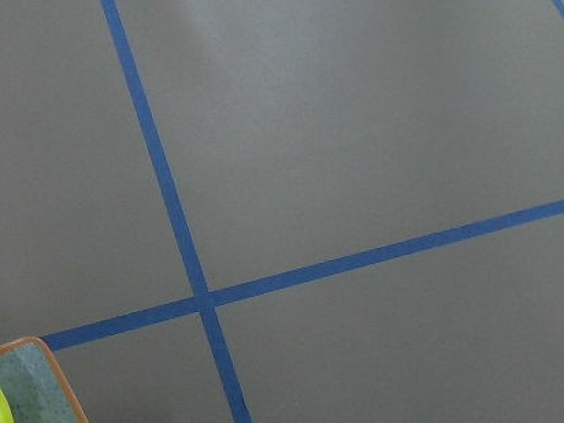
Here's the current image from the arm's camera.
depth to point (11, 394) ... 291 mm
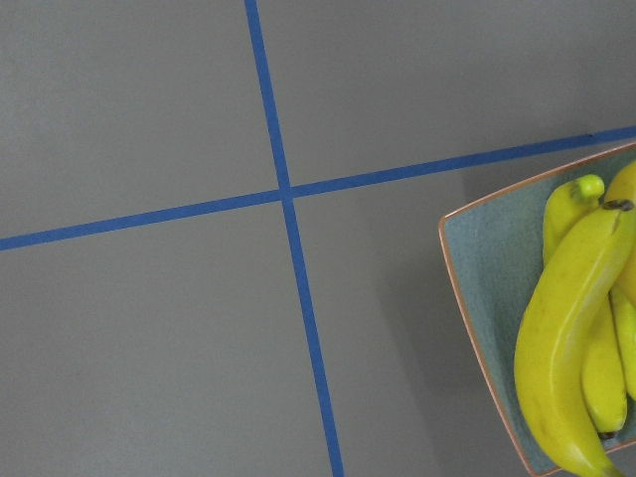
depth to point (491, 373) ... 344 mm
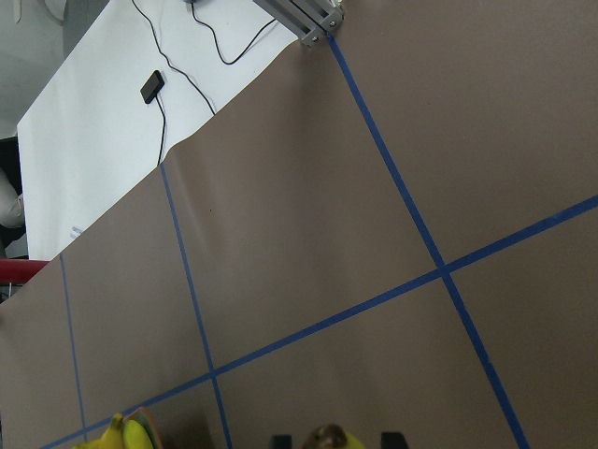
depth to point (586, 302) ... 404 mm
